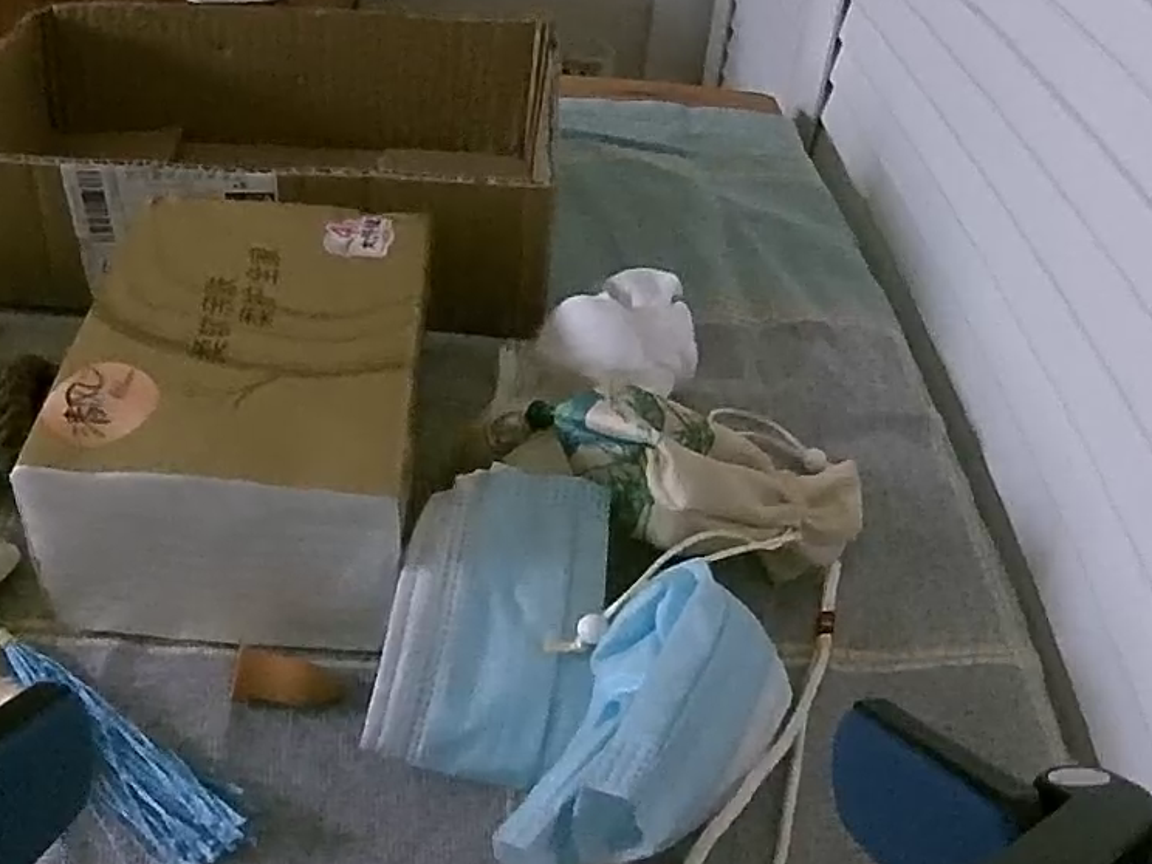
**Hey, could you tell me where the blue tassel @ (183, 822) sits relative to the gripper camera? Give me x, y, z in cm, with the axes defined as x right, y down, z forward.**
[-6.9, 8.9, 25.1]

